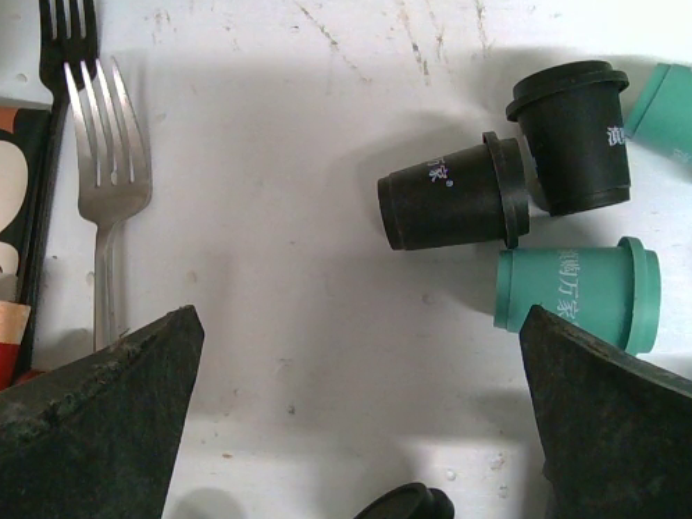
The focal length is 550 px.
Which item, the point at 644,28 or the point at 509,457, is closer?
the point at 509,457

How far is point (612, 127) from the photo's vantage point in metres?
0.165

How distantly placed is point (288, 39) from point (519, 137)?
0.095 metres

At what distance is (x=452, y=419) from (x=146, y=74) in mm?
170

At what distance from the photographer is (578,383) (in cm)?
11.1

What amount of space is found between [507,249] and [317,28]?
0.114 m

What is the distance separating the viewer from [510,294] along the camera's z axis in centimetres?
15.9

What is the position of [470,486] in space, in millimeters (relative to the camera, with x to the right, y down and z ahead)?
(38, 69, 167)

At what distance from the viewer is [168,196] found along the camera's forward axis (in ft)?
0.646

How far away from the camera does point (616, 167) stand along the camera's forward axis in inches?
6.53

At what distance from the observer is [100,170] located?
198mm

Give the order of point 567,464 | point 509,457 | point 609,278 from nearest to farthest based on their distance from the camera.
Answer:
point 567,464 → point 609,278 → point 509,457

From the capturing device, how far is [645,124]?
6.94 inches

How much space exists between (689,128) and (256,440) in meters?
0.167

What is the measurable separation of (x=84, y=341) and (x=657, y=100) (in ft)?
0.665

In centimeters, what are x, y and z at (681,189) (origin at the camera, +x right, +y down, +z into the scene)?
(11.3, -2.3, 18.4)

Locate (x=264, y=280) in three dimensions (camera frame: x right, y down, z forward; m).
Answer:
(-0.028, 0.007, 0.187)

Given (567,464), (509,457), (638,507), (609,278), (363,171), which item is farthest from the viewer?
(363,171)

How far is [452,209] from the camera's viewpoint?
16.2 cm

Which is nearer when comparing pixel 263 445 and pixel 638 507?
pixel 638 507

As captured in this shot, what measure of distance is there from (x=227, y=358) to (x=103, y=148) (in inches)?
3.64

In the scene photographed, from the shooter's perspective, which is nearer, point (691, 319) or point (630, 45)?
point (691, 319)

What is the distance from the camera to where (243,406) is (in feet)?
0.581
